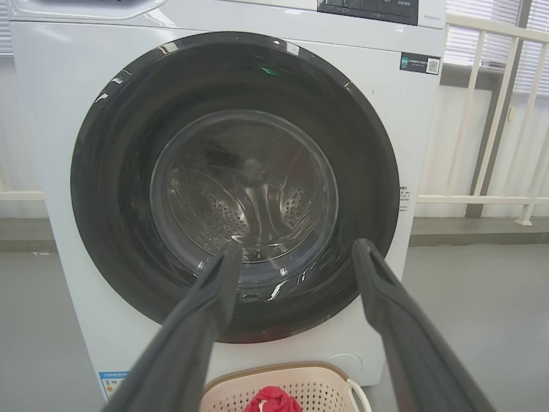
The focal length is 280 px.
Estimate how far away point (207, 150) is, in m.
0.444
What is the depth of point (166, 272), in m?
0.454
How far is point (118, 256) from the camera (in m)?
0.417
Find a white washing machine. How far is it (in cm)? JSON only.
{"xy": [229, 115], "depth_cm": 41.2}
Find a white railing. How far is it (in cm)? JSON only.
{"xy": [482, 26], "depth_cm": 132.1}
